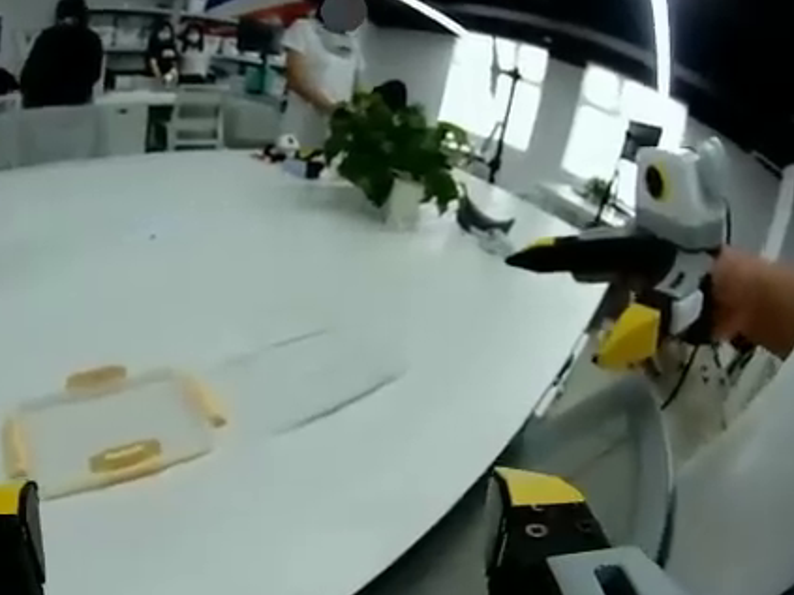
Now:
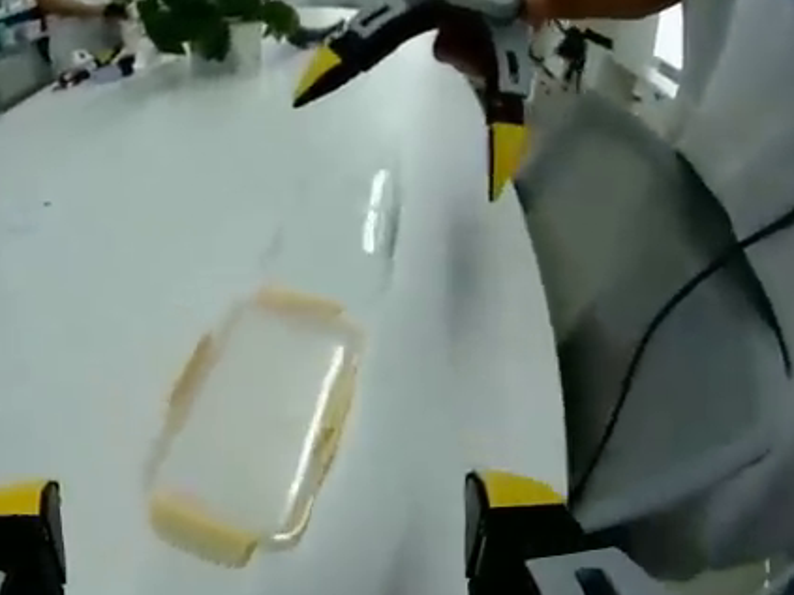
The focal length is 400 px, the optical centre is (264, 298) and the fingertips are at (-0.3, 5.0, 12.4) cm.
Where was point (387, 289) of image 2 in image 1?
[285, 434]
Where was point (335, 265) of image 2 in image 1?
[269, 397]
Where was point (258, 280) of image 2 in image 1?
[206, 370]
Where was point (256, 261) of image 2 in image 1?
[223, 359]
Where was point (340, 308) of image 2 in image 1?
[223, 423]
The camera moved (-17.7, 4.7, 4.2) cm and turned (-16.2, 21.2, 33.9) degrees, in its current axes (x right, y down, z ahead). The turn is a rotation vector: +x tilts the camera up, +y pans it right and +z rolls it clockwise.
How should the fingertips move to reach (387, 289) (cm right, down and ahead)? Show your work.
Match in image 1: (285, 434)
Lens distortion: small
With the camera's turn undone = (285, 434) rotated by (16.2, -21.2, -33.9) degrees = (183, 332)
Shift in x = 183 - 387 = -204 px
Pixels from centre = 183 - 264 = -81 px
Depth = (focal length × move right - pixels from centre × move ahead) / shift = (400 × (-17.7) - (-81) × 4.2) / (-204) = (-7080 - (-340.2)) / (-204) = -6739.8 / (-204) = 33.0 cm
Right of the camera ≈ 10.6 cm
Down from the camera ≈ -0.7 cm
From the fingertips = (right, down, depth) - fingertips = (10.6, -0.7, 33.0) - (-0.3, 5.0, 12.4) = (10.9, -5.7, 20.6) cm
If I closed now, would that point be between the fingertips? no
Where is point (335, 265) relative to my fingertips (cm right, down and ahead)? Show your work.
Match in image 1: (269, 397)
Lens distortion: small
With the camera's turn undone = (269, 397) rotated by (16.2, -21.2, -33.9) degrees = (149, 313)
Shift in x = 149 - 335 = -186 px
Pixels from centre = 149 - 264 = -115 px
Depth = (focal length × move right - pixels from centre × move ahead) / shift = (400 × (-17.7) - (-115) × 4.2) / (-186) = (-7080 - (-483)) / (-186) = -6597 / (-186) = 35.5 cm
Right of the camera = (x - centre x) × depth / focal length = (335 - 264) × 35.5 / 400 = 6.3 cm
Down from the camera = (y - centre y) × depth / focal length = (265 - 298) × 35.5 / 400 = -2.9 cm
From the fingertips = (right, down, depth) - fingertips = (6.3, -2.9, 35.5) - (-0.3, 5.0, 12.4) = (6.6, -7.9, 23.1) cm
If I closed now, would that point be between the fingertips? no
